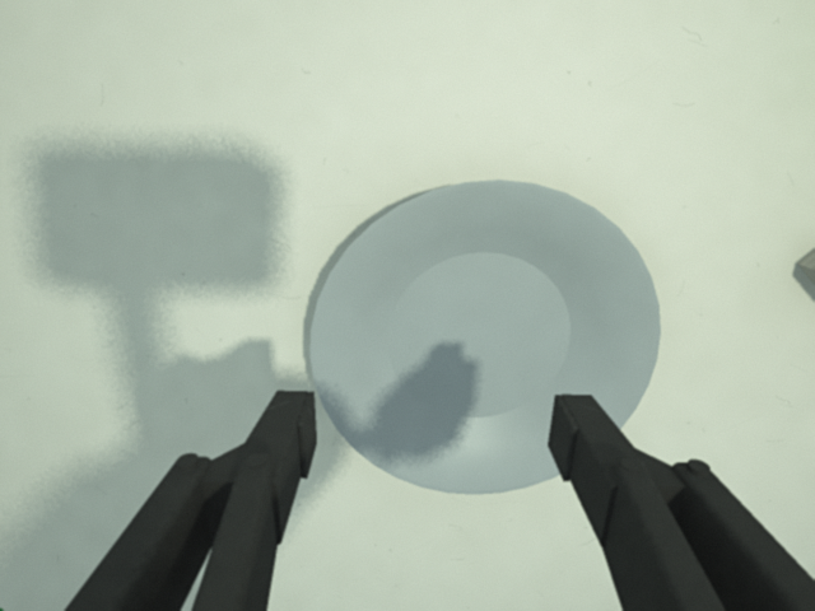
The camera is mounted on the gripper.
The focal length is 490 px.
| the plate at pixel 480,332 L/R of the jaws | right |
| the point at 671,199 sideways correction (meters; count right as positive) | 0.116 |
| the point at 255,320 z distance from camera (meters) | 0.248 |
